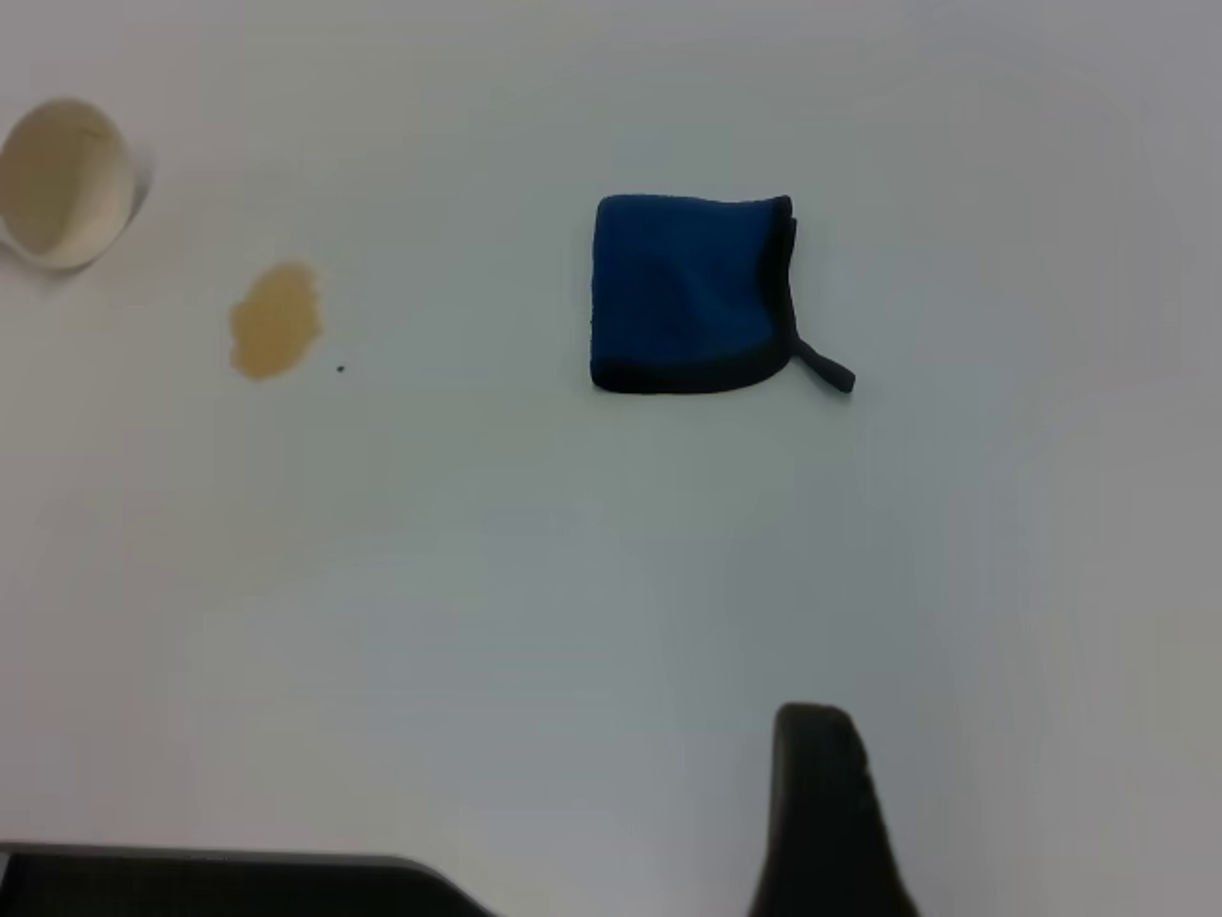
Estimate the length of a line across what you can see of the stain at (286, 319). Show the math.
Actual span ≈ 4.6 cm
Opposite edges: (231, 326), (318, 315)
Apparent span = sqrt((318 - 231)^2 + (326 - 315)^2) = 88 px
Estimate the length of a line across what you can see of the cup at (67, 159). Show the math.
Actual span ≈ 8.9 cm
Opposite edges: (67, 100), (67, 268)
Apparent span = 268 - 100 = 168 px
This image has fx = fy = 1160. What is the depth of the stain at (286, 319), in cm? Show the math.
Distance from the camera = focal length * actual span / apparent span = 1160 * 4.6 / 88 = 60.6 cm
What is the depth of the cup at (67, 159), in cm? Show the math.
Distance from the camera = focal length * actual span / apparent span = 1160 * 8.9 / 168 = 61.5 cm
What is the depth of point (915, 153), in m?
0.660
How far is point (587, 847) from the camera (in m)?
0.463
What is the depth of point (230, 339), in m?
0.612
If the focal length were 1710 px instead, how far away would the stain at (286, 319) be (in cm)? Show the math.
Distance from the camera = focal length * actual span / apparent span = 1710 * 4.6 / 88 = 89.4 cm
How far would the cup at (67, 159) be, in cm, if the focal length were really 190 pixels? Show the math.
Distance from the camera = focal length * actual span / apparent span = 190 * 8.9 / 168 = 10.1 cm
